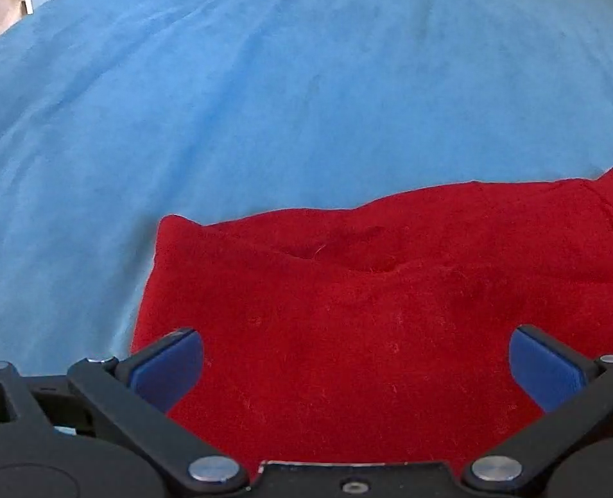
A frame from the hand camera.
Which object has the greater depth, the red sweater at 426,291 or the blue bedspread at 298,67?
blue bedspread
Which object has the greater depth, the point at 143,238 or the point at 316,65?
point at 316,65
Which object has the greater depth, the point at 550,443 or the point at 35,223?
point at 35,223
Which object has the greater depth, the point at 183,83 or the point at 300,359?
point at 183,83
